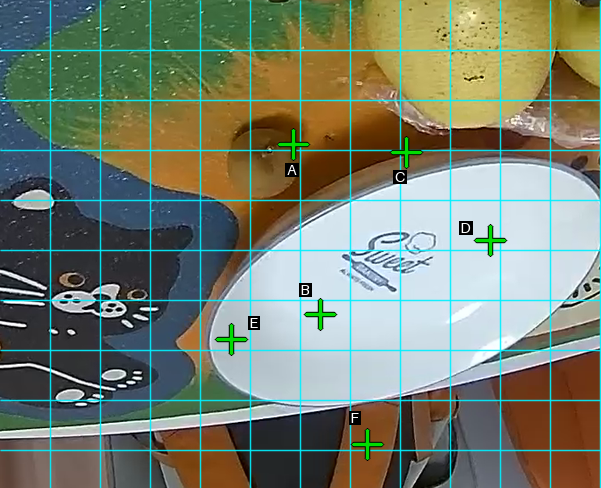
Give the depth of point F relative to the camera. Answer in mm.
710 millimetres.
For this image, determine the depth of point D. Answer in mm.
348 millimetres.
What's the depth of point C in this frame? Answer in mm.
288 millimetres.
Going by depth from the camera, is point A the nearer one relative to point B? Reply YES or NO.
YES.
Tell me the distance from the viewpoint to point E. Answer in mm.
321 millimetres.
